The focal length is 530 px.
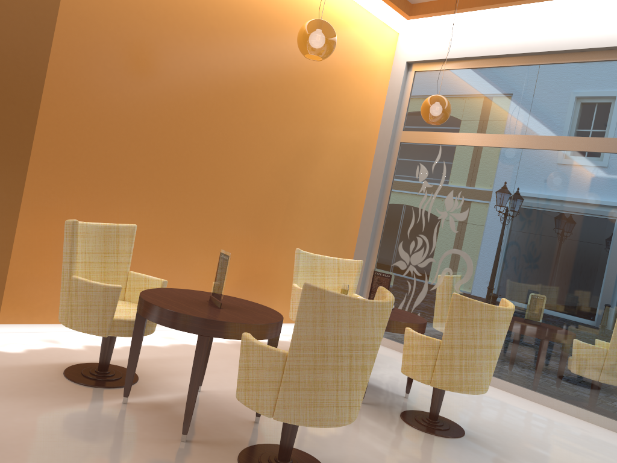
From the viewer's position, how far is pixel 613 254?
4941mm

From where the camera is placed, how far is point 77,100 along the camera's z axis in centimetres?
408

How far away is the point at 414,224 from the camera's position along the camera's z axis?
6.41 m

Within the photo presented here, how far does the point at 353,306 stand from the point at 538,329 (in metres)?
3.59

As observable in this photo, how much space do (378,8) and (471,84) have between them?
1390mm

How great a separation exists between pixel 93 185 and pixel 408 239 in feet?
12.0

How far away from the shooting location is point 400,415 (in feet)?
13.1

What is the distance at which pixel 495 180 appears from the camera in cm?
579

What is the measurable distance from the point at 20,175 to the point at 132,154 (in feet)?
2.92

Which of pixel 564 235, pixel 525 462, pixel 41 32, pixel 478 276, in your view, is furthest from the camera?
pixel 478 276

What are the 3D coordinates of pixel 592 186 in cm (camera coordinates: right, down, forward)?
(273, -43, 513)

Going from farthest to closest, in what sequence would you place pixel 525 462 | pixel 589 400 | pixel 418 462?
pixel 589 400
pixel 525 462
pixel 418 462

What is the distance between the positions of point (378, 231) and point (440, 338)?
5.04 ft

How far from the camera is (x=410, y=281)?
20.8ft

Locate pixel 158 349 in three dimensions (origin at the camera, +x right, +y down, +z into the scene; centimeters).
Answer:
(-125, 99, 445)

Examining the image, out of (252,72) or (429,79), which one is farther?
(429,79)

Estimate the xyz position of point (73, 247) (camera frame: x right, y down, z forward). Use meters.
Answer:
(-1.44, 0.10, 3.29)

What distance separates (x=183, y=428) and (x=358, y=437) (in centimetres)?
116

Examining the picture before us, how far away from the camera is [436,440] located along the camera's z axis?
3.64m

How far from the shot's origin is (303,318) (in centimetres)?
242

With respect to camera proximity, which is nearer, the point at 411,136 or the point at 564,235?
the point at 564,235

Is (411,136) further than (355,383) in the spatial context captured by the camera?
Yes

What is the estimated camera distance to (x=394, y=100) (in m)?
6.72
